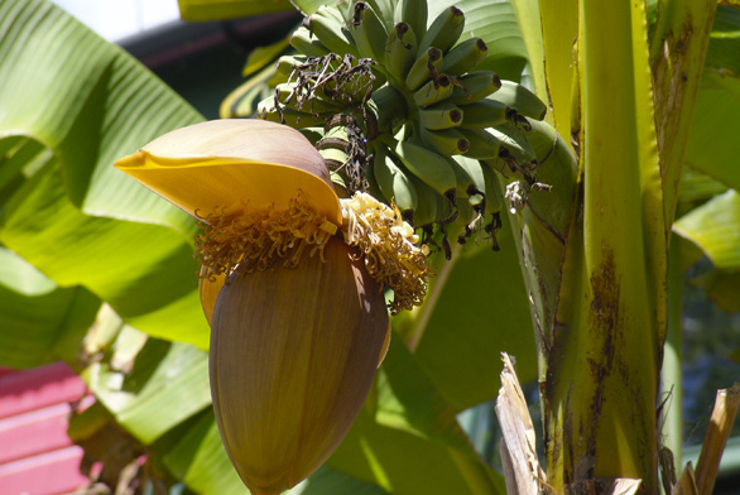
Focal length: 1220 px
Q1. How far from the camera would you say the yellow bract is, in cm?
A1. 100.9

